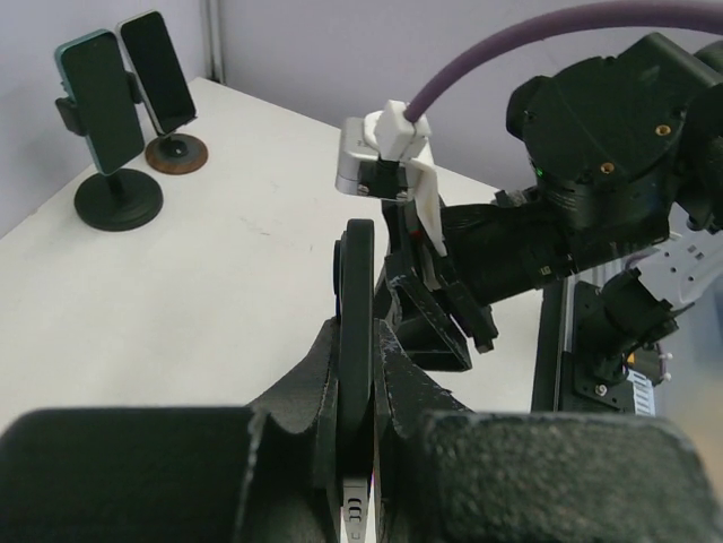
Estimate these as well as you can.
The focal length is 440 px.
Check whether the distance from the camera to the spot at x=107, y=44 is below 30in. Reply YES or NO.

YES

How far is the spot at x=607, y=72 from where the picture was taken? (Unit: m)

about 0.175m

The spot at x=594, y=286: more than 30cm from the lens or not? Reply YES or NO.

YES

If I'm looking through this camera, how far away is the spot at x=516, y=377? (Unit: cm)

about 58.1cm

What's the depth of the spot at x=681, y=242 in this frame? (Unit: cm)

about 47.5cm

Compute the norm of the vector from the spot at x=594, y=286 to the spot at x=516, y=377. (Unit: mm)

about 229mm

